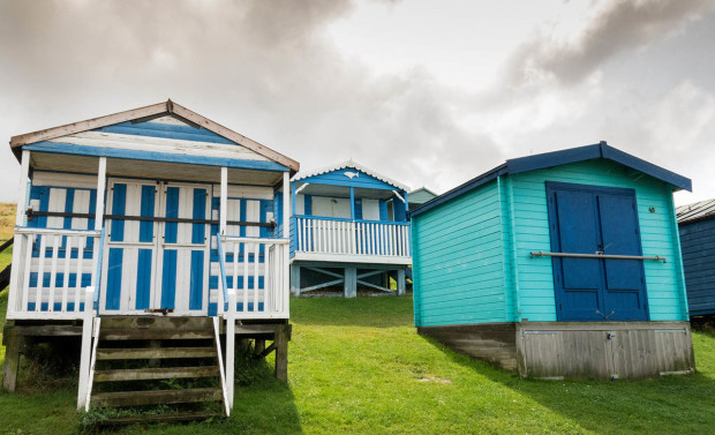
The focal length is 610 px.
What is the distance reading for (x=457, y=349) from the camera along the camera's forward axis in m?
11.7

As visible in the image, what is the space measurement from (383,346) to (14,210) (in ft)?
96.2

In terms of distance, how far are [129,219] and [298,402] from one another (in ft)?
12.5

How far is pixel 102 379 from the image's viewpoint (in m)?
7.02

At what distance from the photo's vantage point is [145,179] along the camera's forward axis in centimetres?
951

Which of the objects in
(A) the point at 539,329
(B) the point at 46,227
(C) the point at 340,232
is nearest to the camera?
(B) the point at 46,227

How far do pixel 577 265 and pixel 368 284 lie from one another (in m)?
8.38

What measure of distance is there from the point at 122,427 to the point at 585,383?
7.14m

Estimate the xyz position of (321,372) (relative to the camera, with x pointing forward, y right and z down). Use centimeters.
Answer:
(955, -57, 240)

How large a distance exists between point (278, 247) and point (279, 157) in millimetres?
1429

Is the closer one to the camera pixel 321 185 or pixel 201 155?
pixel 201 155

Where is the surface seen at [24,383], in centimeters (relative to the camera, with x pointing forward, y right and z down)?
(793, -430, 215)

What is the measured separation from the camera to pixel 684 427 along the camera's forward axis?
8.05 metres

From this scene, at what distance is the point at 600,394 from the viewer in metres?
9.35

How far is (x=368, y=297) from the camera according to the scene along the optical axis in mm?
18125

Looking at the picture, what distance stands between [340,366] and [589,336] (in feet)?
14.2

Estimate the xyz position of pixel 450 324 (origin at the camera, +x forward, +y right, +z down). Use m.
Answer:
(12.06, 1.83, 2.11)

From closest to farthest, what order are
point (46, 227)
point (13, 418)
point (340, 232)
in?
point (13, 418)
point (46, 227)
point (340, 232)

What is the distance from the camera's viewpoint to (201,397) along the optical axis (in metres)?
7.07

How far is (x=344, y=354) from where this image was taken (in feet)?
35.2

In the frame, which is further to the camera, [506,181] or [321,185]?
[321,185]

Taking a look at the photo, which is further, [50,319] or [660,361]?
[660,361]

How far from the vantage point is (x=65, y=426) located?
261 inches
